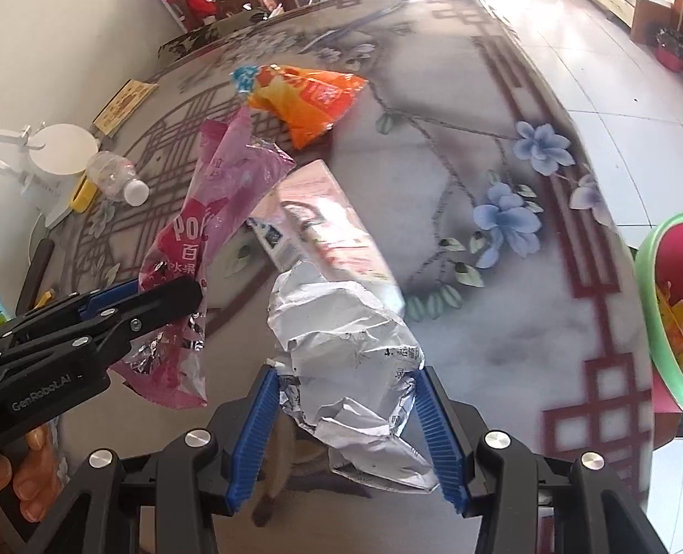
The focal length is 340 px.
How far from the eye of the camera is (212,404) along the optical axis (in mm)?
245

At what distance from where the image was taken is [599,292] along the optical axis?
0.187 meters

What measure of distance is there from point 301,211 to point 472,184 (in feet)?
0.450

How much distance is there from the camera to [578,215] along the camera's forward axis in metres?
0.211

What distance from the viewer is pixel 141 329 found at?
12.4 centimetres

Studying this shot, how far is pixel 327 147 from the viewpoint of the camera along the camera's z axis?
0.312m

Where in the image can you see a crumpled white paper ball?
(345,355)

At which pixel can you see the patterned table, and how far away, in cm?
[510,317], 20.3 cm

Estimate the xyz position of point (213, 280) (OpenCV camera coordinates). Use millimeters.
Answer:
(-115, 2, 291)

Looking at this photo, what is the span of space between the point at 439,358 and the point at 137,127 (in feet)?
2.072

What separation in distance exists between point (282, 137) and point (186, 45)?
2.297 feet

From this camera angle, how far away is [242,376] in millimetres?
246

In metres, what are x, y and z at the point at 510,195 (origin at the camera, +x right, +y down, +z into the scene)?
(0.131, -0.065, 0.236)

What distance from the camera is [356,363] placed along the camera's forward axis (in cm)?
11.1

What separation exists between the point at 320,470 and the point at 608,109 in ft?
5.830

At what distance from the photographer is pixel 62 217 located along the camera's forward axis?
19.04 inches

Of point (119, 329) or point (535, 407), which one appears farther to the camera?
point (535, 407)

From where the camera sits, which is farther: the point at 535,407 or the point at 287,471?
the point at 287,471

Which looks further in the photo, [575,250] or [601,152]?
[601,152]
